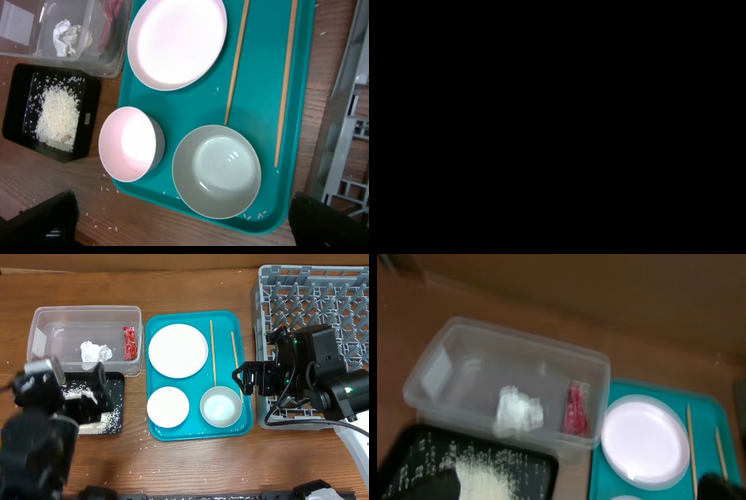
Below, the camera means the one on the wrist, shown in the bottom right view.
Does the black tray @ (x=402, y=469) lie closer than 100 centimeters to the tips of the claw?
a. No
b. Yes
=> b
